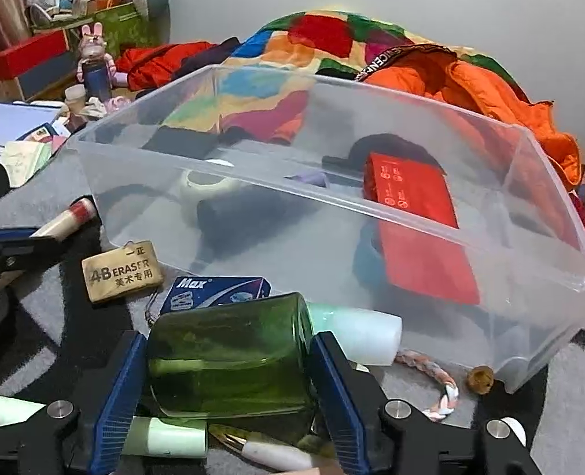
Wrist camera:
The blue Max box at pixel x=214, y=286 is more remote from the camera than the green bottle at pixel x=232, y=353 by 6.1 centimetres.
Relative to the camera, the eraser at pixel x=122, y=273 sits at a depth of 16.6 centimetres.
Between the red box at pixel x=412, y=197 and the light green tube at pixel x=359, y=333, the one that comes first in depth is the light green tube.
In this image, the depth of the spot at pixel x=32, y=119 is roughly 68.6 centimetres.
